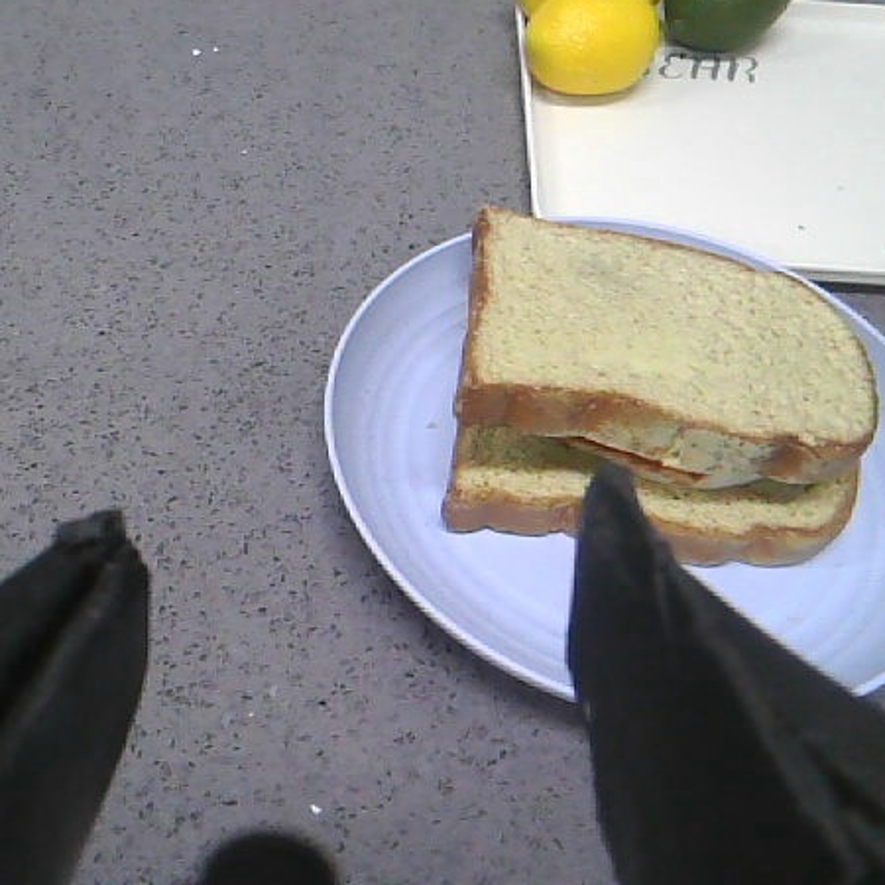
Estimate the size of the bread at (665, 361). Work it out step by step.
True span ≈ 13.8 cm
Edges: (469, 320), (875, 405)
Apparent span = √((875 - 469)² + (405 - 320)²) = 415 px
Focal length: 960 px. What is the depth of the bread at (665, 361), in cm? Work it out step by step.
Distance from the camera = focal length × true span / apparent span = 960 × 13.8 / 415 = 31.9 cm
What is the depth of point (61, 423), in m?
0.367
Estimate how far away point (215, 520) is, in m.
0.340
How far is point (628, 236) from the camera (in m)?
0.377
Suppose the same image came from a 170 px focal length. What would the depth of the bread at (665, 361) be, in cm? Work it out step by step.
Distance from the camera = focal length × true span / apparent span = 170 × 13.8 / 415 = 5.7 cm
